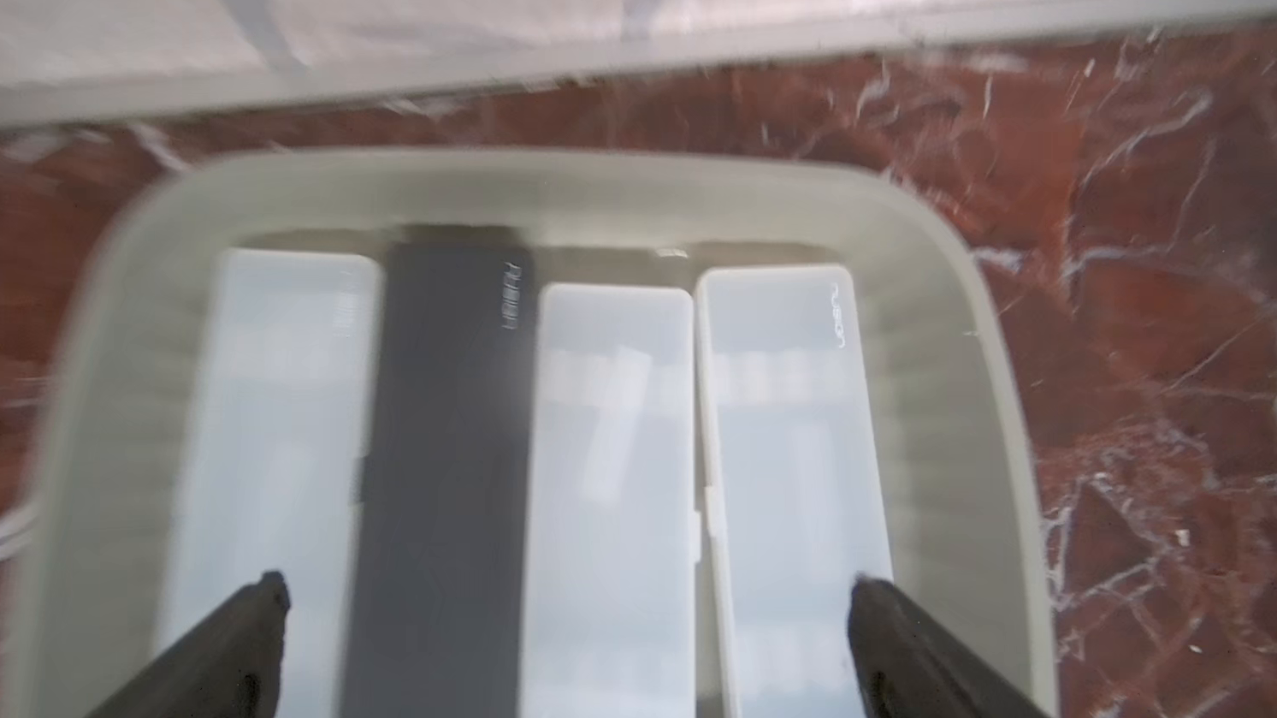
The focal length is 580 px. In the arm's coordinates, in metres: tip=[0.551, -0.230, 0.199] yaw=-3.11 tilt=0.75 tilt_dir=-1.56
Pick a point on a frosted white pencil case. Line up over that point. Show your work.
Frosted white pencil case: pixel (277, 442)
Spot straight below the gripper: (557, 518)
Gap right in the picture ≈ -0.117 m
Gap up in the picture ≈ 0.031 m
Picture right, in the arm's axes = (cos(yaw), sin(yaw)) = (cos(-3.11), sin(-3.11)) = (-1.000, -0.032)
Picture up, in the arm's axes = (-sin(yaw), cos(yaw)) = (0.032, -1.000)
Move = gap right × picture right + gap up × picture up = -0.117 × (-1.000, -0.032) + 0.031 × (0.032, -1.000) = (0.118, -0.027) m
Target = tip + move = (0.551, -0.230) + (0.118, -0.027) = (0.669, -0.257) m
Distance to move = √(0.118² + (-0.027)²) = 0.121 m
Lined up already (within 0.02 m)? 0.121 ≥ 0.02, so no
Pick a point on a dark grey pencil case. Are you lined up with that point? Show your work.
Dark grey pencil case: pixel (446, 442)
Spot straight below the gripper: (557, 518)
Gap right in the picture ≈ -0.047 m
Gap up in the picture ≈ 0.031 m
Picture right, in the arm's axes = (cos(yaw), sin(yaw)) = (cos(-3.11), sin(-3.11)) = (-1.000, -0.032)
Picture up, in the arm's axes = (-sin(yaw), cos(yaw)) = (0.032, -1.000)
Move = gap right × picture right + gap up × picture up = -0.047 × (-1.000, -0.032) + 0.031 × (0.032, -1.000) = (0.048, -0.029) m
Target = tip + move = (0.551, -0.230) + (0.048, -0.029) = (0.599, -0.259) m
Distance to move = √(0.048² + (-0.029)²) = 0.056 m
Lined up (within 0.02 m)? 0.056 ≥ 0.02, so no
